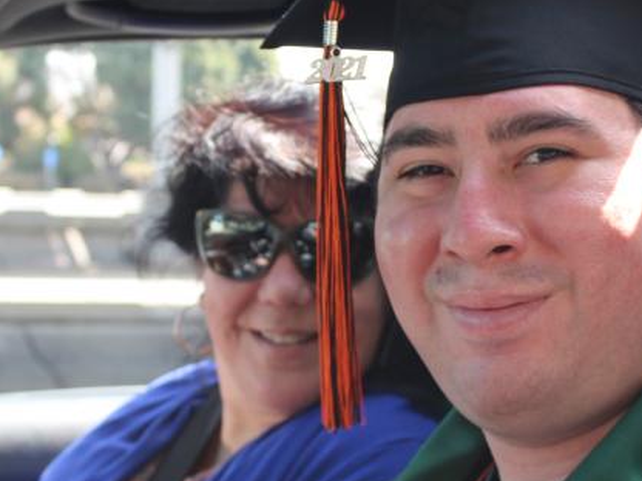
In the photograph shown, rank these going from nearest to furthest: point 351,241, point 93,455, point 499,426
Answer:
point 499,426 < point 351,241 < point 93,455

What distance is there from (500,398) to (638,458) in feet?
0.57

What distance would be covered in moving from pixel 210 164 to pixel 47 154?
25.1 metres

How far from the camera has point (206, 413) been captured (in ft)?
8.18

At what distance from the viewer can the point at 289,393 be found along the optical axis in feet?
7.47

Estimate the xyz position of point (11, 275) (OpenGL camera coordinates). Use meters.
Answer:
(-3.01, -0.34, -14.22)

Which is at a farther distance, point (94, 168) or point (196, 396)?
point (94, 168)

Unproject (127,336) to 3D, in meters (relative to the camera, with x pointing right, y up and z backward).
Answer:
(-1.31, -0.65, -9.90)

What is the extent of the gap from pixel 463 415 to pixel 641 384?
23 centimetres

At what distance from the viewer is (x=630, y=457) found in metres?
1.37

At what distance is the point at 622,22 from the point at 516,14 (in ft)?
0.36

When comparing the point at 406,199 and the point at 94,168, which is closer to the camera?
the point at 406,199

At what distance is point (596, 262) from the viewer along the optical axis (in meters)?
1.45

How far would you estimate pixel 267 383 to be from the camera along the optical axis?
2281 millimetres

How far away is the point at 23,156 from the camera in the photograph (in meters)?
31.6

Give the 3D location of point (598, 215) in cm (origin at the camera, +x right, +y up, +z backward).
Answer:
(27, 2, -146)

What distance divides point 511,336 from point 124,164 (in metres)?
24.4

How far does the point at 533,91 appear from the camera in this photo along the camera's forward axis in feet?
4.86

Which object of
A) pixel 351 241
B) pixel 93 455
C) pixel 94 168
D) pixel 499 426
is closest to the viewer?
pixel 499 426

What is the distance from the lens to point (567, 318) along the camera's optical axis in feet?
4.77

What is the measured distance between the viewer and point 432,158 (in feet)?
5.12

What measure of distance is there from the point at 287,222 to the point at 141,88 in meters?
23.9
